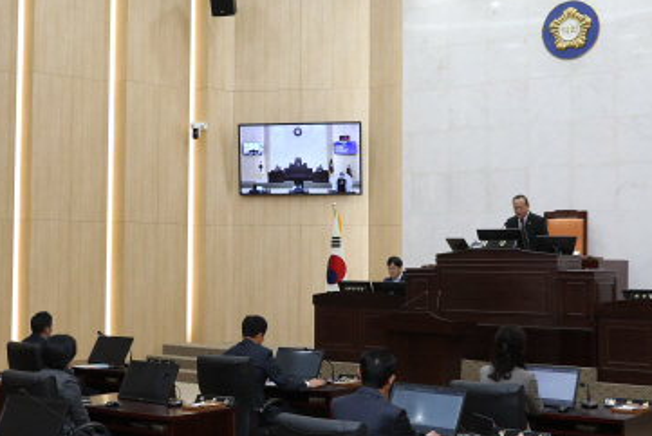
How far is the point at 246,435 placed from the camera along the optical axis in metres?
6.42

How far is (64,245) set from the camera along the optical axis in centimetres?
1232

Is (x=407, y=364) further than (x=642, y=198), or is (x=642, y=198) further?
(x=642, y=198)

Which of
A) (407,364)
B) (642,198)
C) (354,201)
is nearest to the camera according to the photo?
(407,364)

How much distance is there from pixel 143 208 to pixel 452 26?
16.4 feet

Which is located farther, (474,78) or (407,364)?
(474,78)

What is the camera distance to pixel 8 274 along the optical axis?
38.7 feet

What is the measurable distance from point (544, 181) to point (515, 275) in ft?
9.95

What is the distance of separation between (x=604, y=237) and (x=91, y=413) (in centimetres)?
763

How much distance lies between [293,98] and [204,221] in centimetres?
224

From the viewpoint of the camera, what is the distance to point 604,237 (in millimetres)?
11744

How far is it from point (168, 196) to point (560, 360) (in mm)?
6338

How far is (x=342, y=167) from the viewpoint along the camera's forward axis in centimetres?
1343

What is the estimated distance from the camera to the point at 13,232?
39.1ft

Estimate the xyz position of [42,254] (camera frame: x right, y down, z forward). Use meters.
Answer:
(-3.77, 0.48, 12.09)

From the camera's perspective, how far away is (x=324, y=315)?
35.9 ft

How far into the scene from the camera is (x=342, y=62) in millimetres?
13659

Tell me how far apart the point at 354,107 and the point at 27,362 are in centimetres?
763

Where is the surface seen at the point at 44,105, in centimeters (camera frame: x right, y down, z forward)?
(-378, -150, 1215)

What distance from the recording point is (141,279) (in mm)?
13004

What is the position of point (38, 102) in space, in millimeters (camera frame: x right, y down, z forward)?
(-3826, -1541, 12063)

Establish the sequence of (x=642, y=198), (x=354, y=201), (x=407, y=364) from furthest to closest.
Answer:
(x=354, y=201) → (x=642, y=198) → (x=407, y=364)
